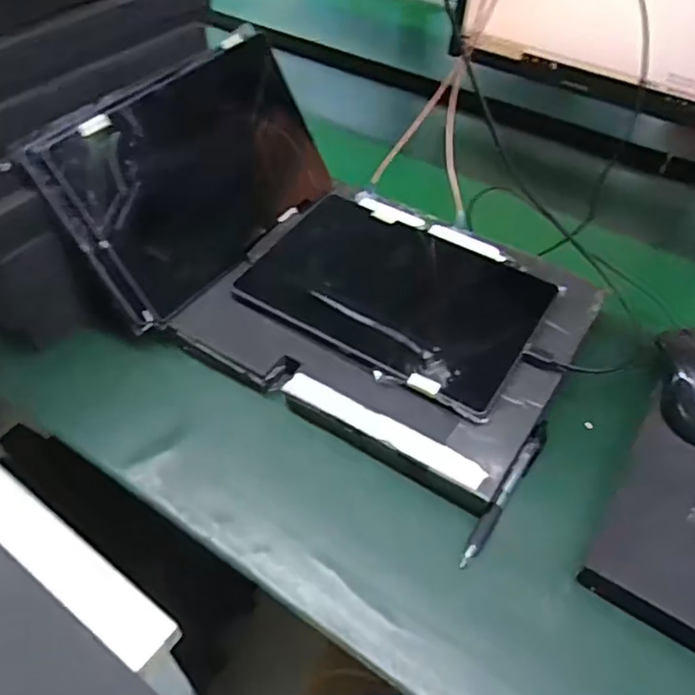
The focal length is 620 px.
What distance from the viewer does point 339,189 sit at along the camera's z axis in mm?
659

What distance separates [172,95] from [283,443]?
0.313m

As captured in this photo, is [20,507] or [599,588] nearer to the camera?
[599,588]

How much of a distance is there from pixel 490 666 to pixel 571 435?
19.5cm

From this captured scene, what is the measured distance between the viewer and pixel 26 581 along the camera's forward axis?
1.673ft

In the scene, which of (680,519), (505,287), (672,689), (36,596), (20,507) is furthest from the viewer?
(505,287)

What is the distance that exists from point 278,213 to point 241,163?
0.196 feet

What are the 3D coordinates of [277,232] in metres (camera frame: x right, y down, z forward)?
(-0.069, -0.112, 0.603)

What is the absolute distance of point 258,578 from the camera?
43.2cm

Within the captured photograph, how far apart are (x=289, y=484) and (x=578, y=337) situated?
11.00 inches

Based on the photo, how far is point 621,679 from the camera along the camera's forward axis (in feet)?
1.266

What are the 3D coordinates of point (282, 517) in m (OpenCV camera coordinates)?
(-0.048, 0.127, 0.463)

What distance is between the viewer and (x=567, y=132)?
3.091 feet

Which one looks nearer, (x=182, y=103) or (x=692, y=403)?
(x=692, y=403)

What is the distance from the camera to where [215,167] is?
0.567 meters

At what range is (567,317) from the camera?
1.793 feet

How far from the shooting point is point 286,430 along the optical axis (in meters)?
0.514

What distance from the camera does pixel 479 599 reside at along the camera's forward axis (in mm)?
419

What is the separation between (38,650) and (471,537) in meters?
0.346

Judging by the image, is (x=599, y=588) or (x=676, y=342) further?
(x=676, y=342)

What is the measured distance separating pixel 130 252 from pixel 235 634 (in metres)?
0.731

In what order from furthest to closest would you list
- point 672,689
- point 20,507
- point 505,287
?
point 505,287 → point 20,507 → point 672,689

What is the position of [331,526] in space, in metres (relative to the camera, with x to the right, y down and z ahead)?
(-0.012, 0.133, 0.460)
